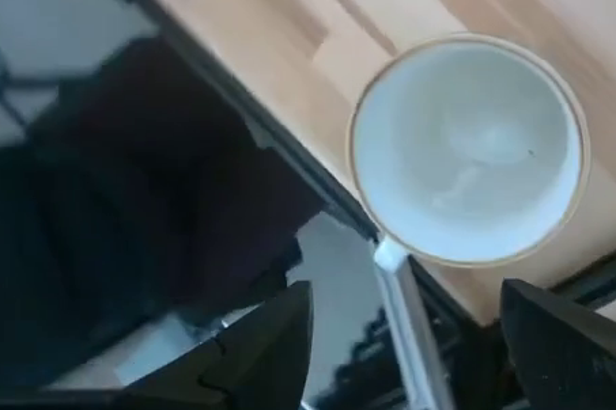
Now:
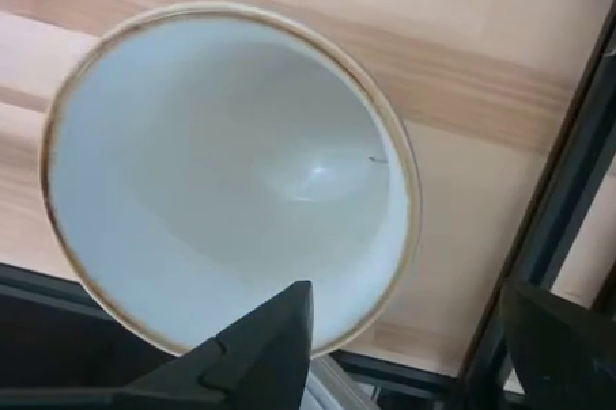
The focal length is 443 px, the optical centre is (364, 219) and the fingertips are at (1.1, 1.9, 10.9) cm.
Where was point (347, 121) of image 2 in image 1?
[531, 117]
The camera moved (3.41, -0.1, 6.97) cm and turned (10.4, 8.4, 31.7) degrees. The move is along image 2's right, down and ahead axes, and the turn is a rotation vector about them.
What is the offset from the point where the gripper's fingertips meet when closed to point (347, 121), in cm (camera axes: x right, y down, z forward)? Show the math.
In image 1: (531, 117)
Lens distortion: small
Without the rotation = (531, 117) rotated by (-10.4, -8.4, -31.7) degrees = (407, 147)
Disparity in x = 407 − 347 = 60 px
Pixels from centre = 407 − 364 = 43 px
Depth = (focal length × move right − pixels from centre × move ahead) / disparity = (443 × 3.41 − 43 × 6.97) / 60 = (1510.63 − 299.71) / 60 = 1210.92 / 60 = 20.2 cm
Right of the camera = (x − centre x) × depth / focal length = (347 − 364) × 20.2 / 443 = -0.8 cm
Down from the camera = (y − centre y) × depth / focal length = (121 − 219) × 20.2 / 443 = -4.5 cm
From the fingertips = (right, down, depth) − fingertips = (-0.8, -4.5, 20.2) − (1.1, 1.9, 10.9) = (-1.9, -6.4, 9.3) cm
Is that point where the fingertips would close? no
